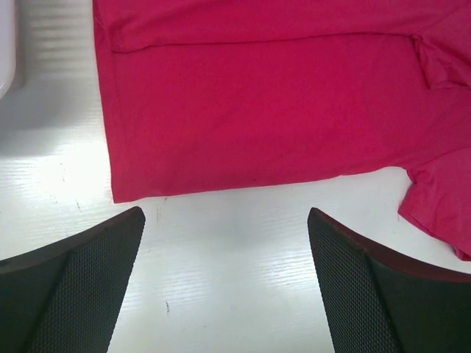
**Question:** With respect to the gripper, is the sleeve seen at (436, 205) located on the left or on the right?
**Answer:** right

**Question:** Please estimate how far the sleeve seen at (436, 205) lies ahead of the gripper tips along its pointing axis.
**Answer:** 14.2 centimeters

